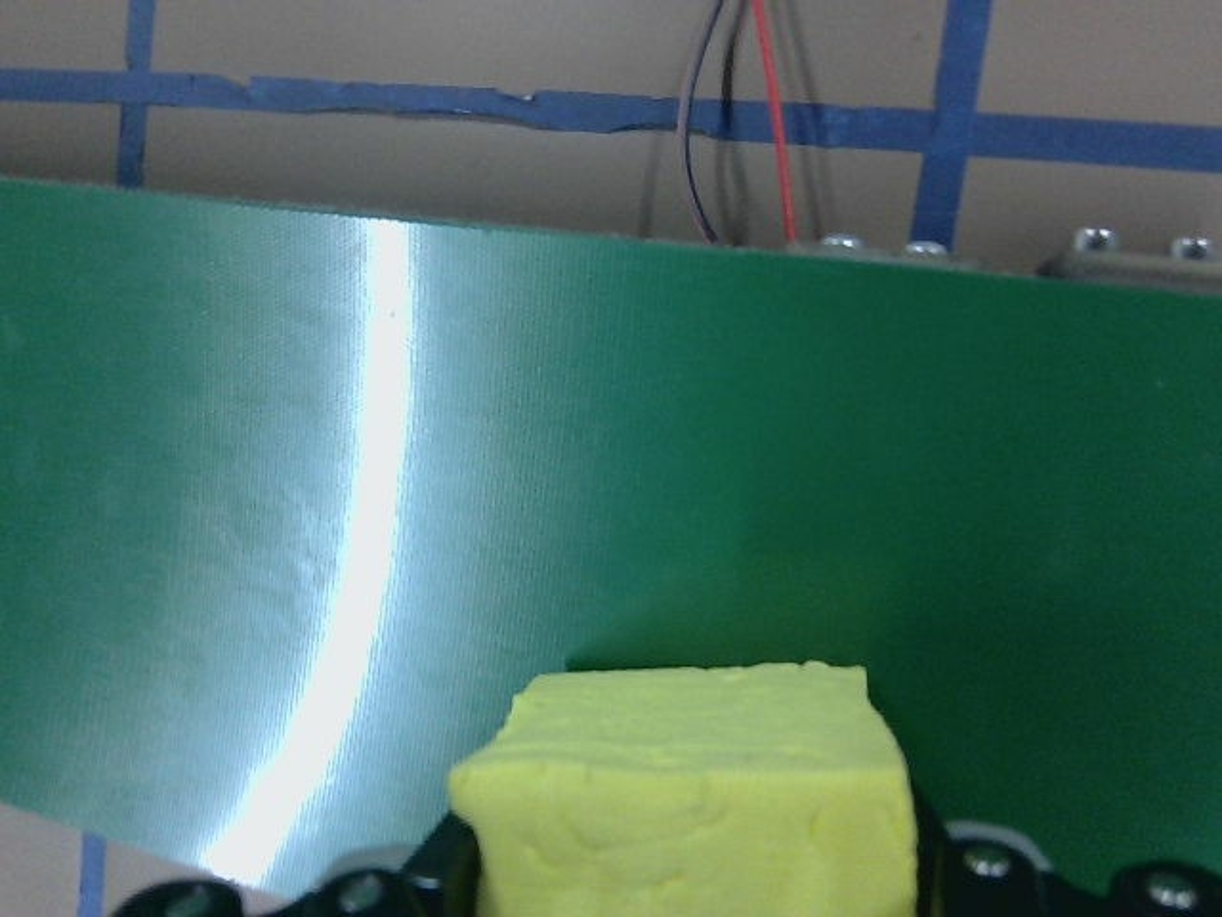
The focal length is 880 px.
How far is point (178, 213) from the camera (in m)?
0.184
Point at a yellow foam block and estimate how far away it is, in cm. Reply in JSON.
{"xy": [659, 791], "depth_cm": 11.7}
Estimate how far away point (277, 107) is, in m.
0.258
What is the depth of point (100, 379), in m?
0.195
